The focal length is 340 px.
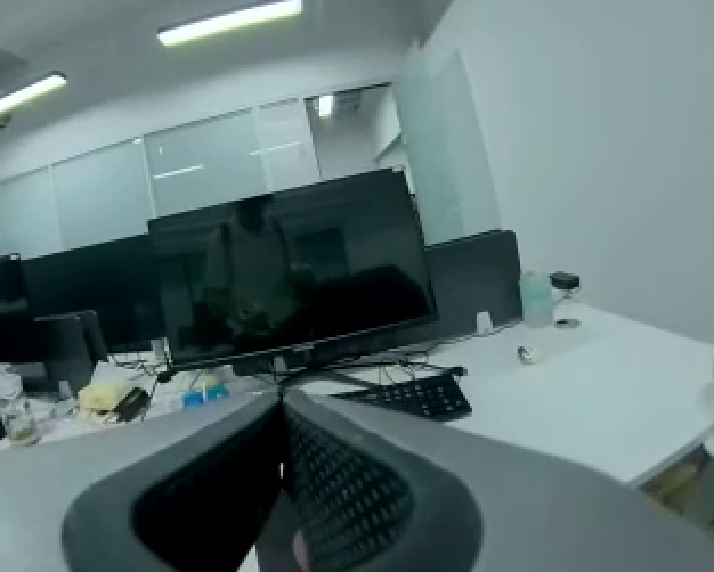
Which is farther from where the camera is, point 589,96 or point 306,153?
point 306,153

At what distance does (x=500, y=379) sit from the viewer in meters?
0.69

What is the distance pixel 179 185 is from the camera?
286.2 cm

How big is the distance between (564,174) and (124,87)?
374.8 cm

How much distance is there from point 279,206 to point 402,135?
268.7 centimetres

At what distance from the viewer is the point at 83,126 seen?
2541 millimetres

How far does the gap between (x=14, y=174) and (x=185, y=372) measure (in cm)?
382.1

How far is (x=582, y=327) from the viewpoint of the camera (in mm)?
806

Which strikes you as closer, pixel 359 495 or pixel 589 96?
pixel 359 495

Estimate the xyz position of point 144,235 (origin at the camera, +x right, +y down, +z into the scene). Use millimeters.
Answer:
(-691, -149, 984)

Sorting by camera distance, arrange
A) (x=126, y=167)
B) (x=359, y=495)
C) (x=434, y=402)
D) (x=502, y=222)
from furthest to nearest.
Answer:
(x=126, y=167), (x=502, y=222), (x=434, y=402), (x=359, y=495)

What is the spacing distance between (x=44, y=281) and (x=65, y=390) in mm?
439

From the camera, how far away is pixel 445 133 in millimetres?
2366

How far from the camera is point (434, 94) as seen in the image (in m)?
2.30

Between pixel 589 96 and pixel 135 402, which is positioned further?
pixel 589 96

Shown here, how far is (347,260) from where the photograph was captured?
0.75 meters

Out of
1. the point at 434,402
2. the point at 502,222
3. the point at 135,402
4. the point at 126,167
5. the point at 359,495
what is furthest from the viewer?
the point at 126,167

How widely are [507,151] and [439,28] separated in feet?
4.13

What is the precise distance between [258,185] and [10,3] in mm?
2851

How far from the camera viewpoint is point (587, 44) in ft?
3.97

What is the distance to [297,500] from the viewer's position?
105 mm

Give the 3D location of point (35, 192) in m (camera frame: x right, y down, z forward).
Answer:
(-3.364, -0.880, 2.573)

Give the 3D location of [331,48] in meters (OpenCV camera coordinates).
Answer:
(-0.165, -2.268, 2.841)
